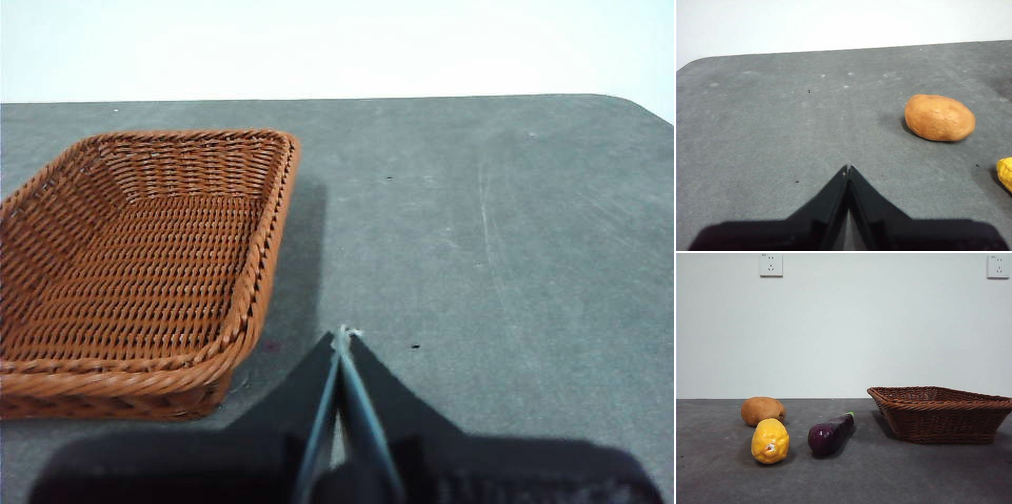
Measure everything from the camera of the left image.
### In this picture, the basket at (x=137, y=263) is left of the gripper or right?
The side of the gripper that the basket at (x=137, y=263) is on is the left.

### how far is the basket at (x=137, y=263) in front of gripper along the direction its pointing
Counting only the direction the gripper points, the basket at (x=137, y=263) is ahead of the jaw tips by 20.5cm.

